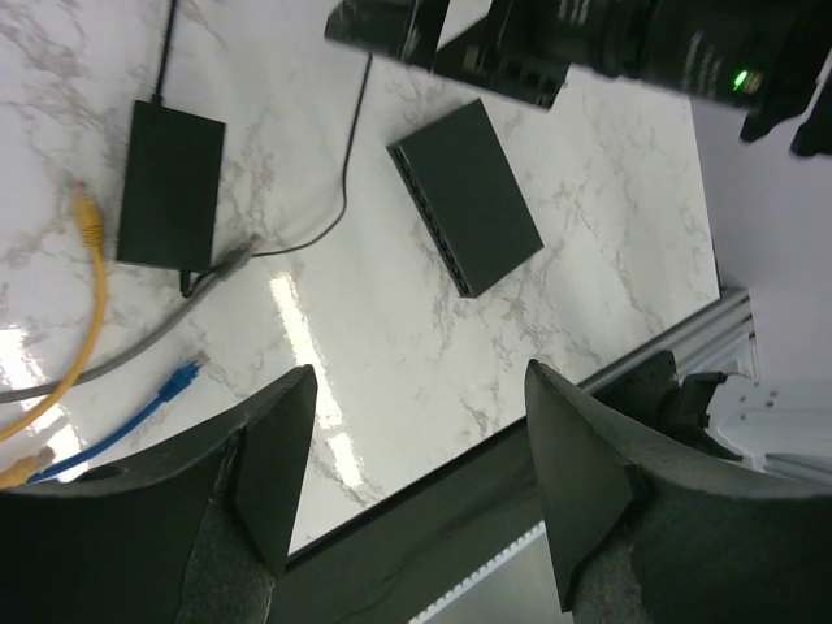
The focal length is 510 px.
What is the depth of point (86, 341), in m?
0.344
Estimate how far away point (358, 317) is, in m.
0.447
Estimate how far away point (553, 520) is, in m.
0.119
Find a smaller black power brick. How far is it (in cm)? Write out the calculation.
Location: (174, 156)
Edges: (162, 267), (180, 112)
Apparent size = √((180 - 162)² + (267 - 112)²) = 156 px
Actual size ≈ 10.3 cm
Depth = focal length × actual size / apparent size = 510 × 10.3 / 156 = 33.7 cm
